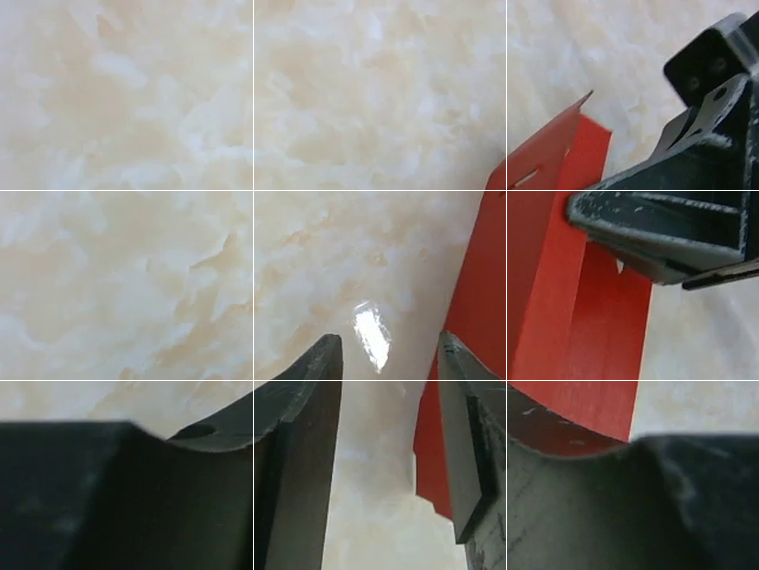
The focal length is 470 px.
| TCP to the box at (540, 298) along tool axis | 4.6 cm |
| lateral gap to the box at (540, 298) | right by 6.7 cm |
